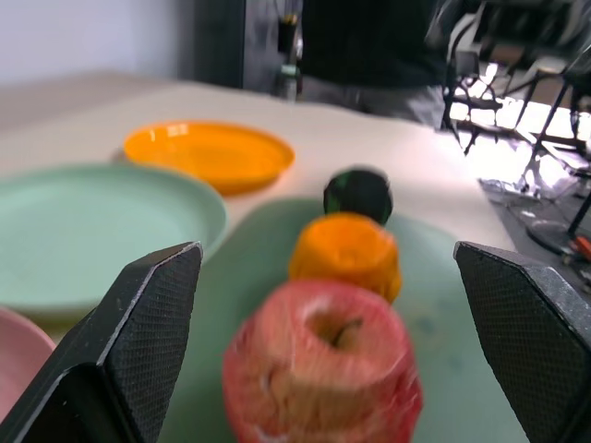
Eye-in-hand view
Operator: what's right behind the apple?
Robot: a round orange item
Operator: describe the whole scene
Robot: Two dark gripper jaws frame a red apple, with a round orange item and a dark green one lined up behind it on a green surface. To the left are a pale green dish, an orange plate and part of a pink dish, on a whitish table. The background is blurry, with dark equipment and a bright, shiny floor at the right.
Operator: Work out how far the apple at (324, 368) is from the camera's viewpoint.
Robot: Around 12.0 cm
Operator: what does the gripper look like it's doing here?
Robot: It looks like it's lining up to pick up the red apple between its jaws.
